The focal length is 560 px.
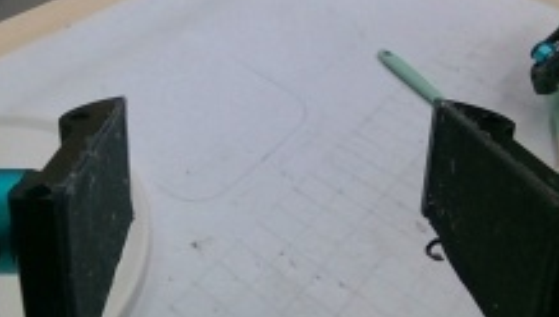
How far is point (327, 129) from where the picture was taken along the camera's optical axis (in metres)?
0.424

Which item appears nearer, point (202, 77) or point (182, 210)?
point (182, 210)

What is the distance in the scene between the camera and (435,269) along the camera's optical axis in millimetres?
349

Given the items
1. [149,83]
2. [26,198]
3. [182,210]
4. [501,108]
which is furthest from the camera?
[501,108]

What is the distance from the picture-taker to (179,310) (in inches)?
11.95

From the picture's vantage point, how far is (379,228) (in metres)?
0.364

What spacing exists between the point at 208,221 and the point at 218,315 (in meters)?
0.064

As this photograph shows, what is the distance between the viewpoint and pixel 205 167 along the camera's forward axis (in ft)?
1.242

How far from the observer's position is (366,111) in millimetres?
445

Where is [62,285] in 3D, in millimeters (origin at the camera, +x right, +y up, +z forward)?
(-28, -16, 71)

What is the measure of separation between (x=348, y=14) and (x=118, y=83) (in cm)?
24.4

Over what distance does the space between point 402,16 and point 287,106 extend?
0.196m

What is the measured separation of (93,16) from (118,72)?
0.089 m

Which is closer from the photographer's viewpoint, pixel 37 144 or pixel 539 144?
pixel 37 144

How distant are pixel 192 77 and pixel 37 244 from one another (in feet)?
1.266

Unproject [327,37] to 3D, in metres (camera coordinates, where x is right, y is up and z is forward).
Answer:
(0.044, 0.113, 0.514)

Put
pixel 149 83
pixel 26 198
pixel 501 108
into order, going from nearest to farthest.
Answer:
pixel 26 198 < pixel 149 83 < pixel 501 108

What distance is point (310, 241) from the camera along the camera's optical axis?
34.9 centimetres

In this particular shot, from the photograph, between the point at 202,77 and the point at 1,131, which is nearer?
the point at 1,131

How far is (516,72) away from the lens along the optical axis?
1.683 feet

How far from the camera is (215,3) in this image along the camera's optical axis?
20.84 inches

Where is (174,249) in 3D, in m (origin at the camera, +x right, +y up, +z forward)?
(-0.063, -0.053, 0.330)

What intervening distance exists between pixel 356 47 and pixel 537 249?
448 millimetres
